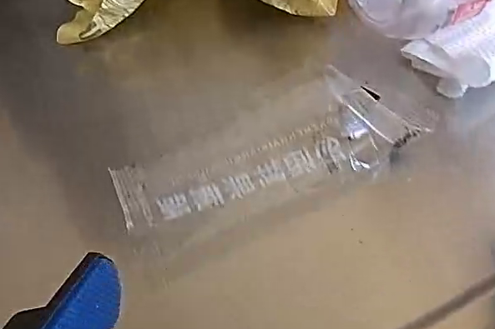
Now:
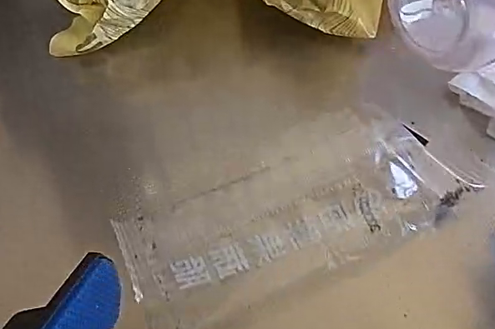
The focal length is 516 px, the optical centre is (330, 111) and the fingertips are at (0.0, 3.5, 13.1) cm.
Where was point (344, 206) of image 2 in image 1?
[306, 151]
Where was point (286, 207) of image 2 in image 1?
[256, 152]
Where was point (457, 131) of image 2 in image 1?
[415, 93]
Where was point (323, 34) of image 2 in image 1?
[289, 15]
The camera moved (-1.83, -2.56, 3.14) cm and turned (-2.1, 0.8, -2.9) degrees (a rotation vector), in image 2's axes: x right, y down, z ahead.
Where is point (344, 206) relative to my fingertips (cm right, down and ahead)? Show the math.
Match in image 1: (306, 151)
Lens distortion: small
Without the rotation = (306, 151) rotated by (2.1, -0.8, 2.9) degrees = (297, 131)
Parallax in y = 131 − 206 = -75 px
Pixels from centre = 131 − 111 = 20 px
Depth = (focal length × move down − pixels from centre × move ahead) ÷ parallax = (516 × (-2.56) − 20 × 3.14) ÷ (-75) = (-1320.96 − 62.8) ÷ (-75) = -1383.76 ÷ (-75) = 18.5 cm
Right of the camera = (x − centre x) × depth ÷ focal length = (344 − 330) × 18.5 ÷ 516 = 0.5 cm
Down from the camera = (y − centre y) × depth ÷ focal length = (206 − 111) × 18.5 ÷ 516 = 3.4 cm
Offset = (right, down, depth) − fingertips = (0.5, 3.4, 18.5) − (0.0, 3.5, 13.1) = (0.5, -0.1, 5.4) cm
Between the fingers? no
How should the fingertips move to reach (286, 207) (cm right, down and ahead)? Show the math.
Match in image 1: (256, 152)
Lens distortion: small
Without the rotation = (256, 152) rotated by (2.1, -0.8, 2.9) degrees = (247, 129)
Parallax in y = 129 − 207 = -78 px
Pixels from centre = 129 − 111 = 18 px
Depth = (focal length × move down − pixels from centre × move ahead) ÷ parallax = (516 × (-2.56) − 18 × 3.14) ÷ (-78) = (-1320.96 − 56.52) ÷ (-78) = -1377.48 ÷ (-78) = 17.7 cm
Right of the camera = (x − centre x) × depth ÷ focal length = (286 − 330) × 17.7 ÷ 516 = -1.5 cm
Down from the camera = (y − centre y) × depth ÷ focal length = (207 − 111) × 17.7 ÷ 516 = 3.3 cm
Offset = (right, down, depth) − fingertips = (-1.5, 3.3, 17.7) − (0.0, 3.5, 13.1) = (-1.5, -0.2, 4.6) cm
Between the fingers? no
